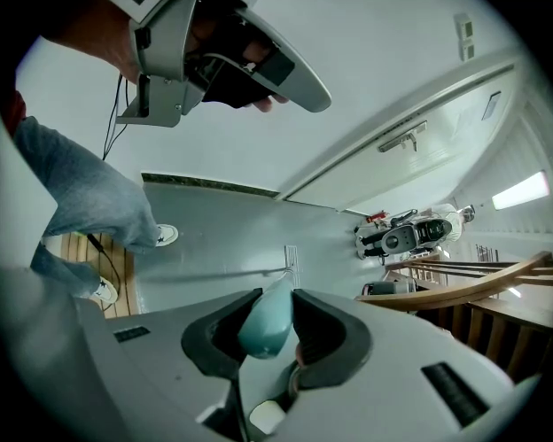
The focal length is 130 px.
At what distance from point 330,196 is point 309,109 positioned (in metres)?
1.545

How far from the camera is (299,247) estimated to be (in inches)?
51.03

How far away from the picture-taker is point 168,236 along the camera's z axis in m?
0.684

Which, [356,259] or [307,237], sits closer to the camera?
[307,237]

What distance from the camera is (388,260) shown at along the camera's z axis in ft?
8.415

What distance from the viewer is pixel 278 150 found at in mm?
796

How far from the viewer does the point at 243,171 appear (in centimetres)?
92.0

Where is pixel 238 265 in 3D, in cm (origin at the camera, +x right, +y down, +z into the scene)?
(-27.1, 32.0, 92.1)

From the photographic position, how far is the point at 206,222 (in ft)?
2.911

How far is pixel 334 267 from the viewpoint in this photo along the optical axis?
4.877ft

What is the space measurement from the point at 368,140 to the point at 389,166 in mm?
602

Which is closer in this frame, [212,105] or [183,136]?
[212,105]

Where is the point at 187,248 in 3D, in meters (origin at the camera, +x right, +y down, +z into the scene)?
(-0.576, 0.180, 0.766)

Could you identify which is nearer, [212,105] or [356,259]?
[212,105]

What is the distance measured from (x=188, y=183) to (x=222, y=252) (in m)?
0.568

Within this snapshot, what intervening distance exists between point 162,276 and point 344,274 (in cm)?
184.7

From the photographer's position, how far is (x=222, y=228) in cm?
94.5
